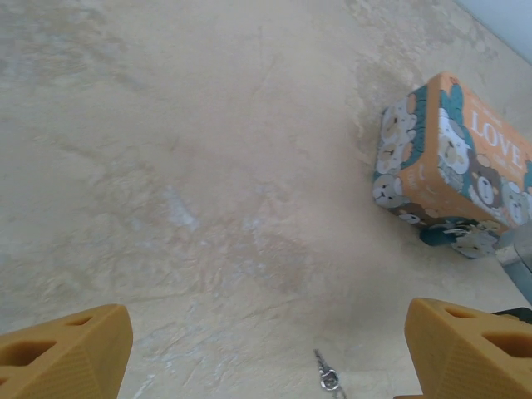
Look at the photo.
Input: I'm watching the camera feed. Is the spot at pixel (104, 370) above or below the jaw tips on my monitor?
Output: Below
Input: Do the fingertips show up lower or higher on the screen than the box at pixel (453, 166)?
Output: Lower
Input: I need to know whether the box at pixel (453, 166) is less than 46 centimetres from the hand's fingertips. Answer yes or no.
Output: Yes
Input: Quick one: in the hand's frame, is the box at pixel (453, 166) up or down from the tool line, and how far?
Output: Down: 2.2 centimetres
